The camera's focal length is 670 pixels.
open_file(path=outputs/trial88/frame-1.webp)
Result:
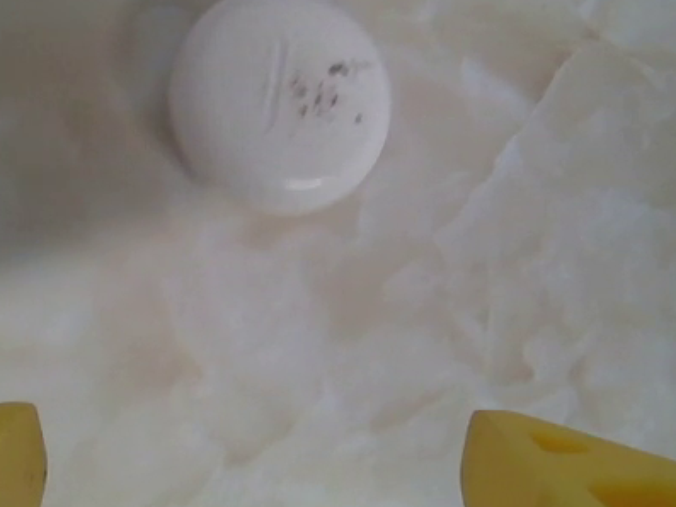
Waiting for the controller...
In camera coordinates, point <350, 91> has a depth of 14.3 centimeters.
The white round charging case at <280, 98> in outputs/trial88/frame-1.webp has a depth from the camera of 13.6 centimeters.
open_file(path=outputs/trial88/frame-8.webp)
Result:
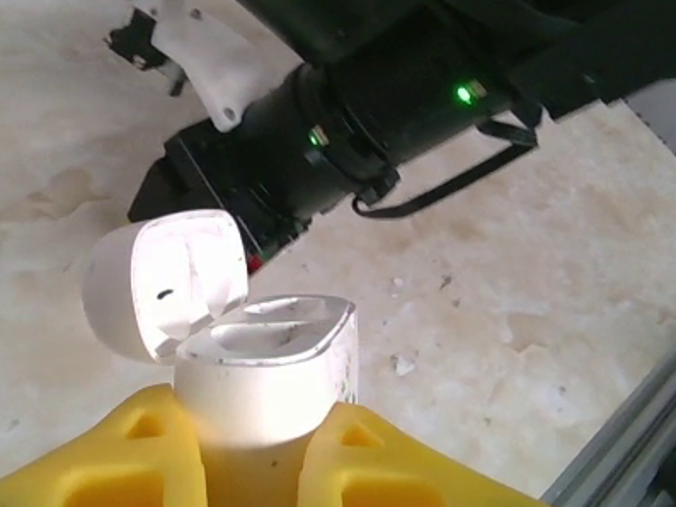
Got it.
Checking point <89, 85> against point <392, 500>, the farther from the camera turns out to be point <89, 85>.
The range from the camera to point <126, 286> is 8.5 centimeters.
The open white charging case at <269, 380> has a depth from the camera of 8.2 centimeters.
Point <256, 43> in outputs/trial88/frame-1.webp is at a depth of 13.4 centimeters.
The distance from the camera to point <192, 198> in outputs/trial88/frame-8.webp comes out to 26.7 centimeters.
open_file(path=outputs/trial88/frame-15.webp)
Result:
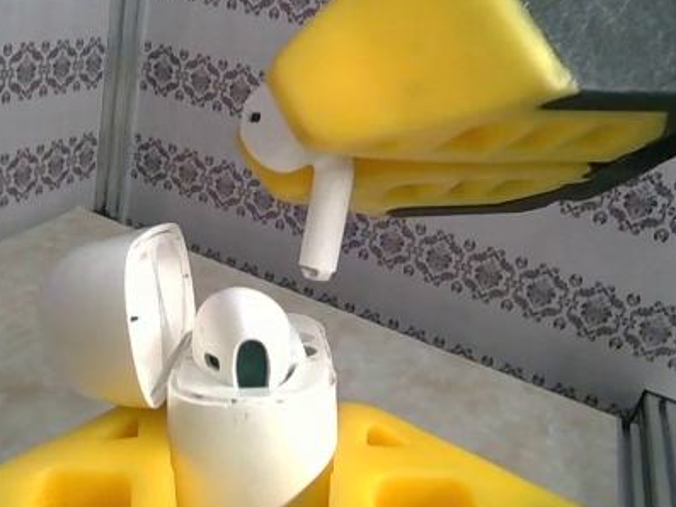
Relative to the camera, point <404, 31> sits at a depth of 9.5 centimeters.
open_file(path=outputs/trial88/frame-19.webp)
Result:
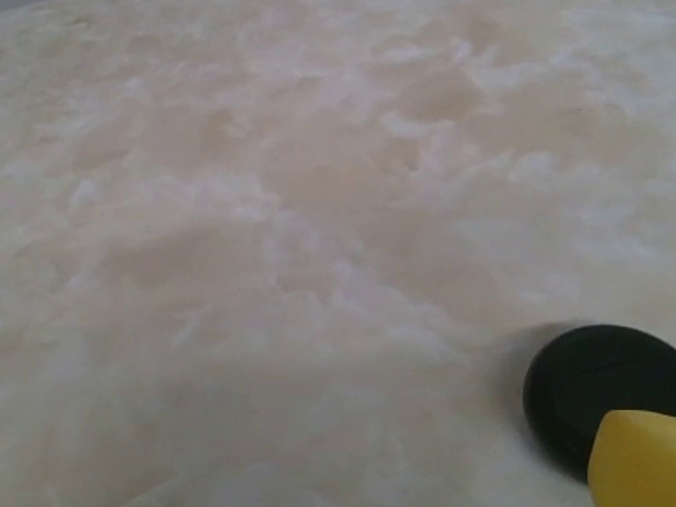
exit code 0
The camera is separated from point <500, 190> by 28.0 centimeters.
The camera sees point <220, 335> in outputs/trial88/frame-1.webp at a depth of 15.2 centimeters.
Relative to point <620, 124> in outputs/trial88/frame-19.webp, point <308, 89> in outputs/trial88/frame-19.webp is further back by 4.6 centimeters.
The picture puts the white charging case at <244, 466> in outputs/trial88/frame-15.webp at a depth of 7.2 centimeters.
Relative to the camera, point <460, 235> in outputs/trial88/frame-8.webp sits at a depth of 49.1 centimeters.
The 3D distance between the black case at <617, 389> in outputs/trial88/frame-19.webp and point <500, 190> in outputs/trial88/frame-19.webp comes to 10.1 centimeters.
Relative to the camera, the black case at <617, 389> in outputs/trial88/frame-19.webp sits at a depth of 20.2 centimeters.
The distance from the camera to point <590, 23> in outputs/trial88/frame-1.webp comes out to 19.8 centimeters.
